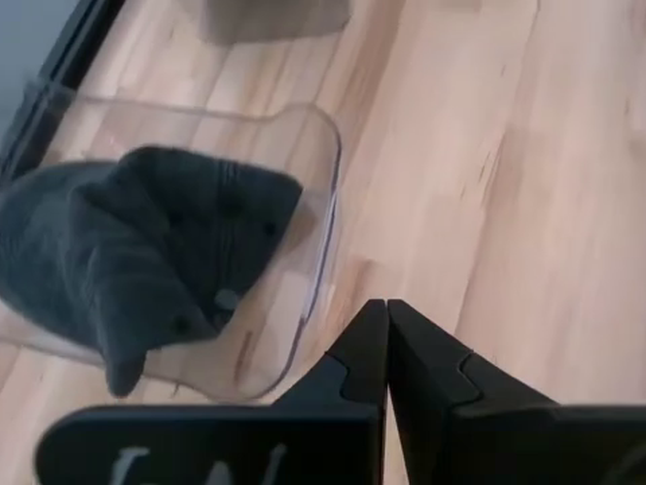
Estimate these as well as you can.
Input: How far does the camera sit from the spot at pixel (190, 318)?
Output: 24.1cm
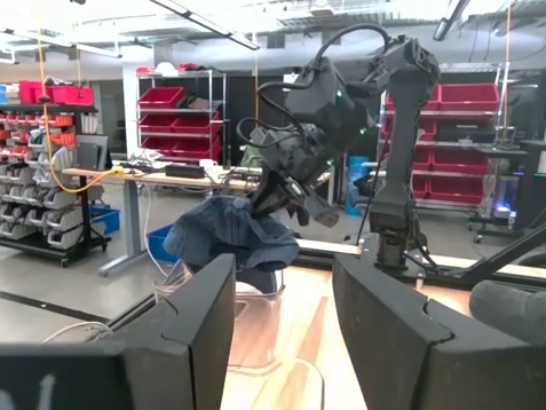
Input: How far does the camera sit from the spot at pixel (29, 151)?
Output: 288.3cm
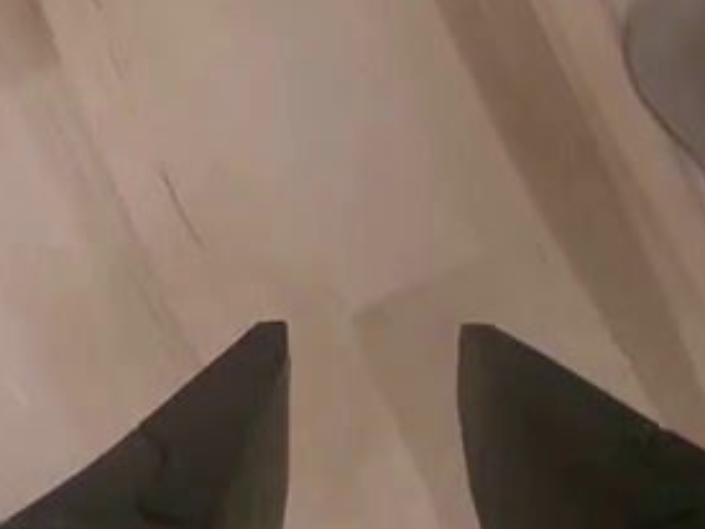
Input: How far does the camera sit from the spot at pixel (596, 433)?
Output: 7.7cm
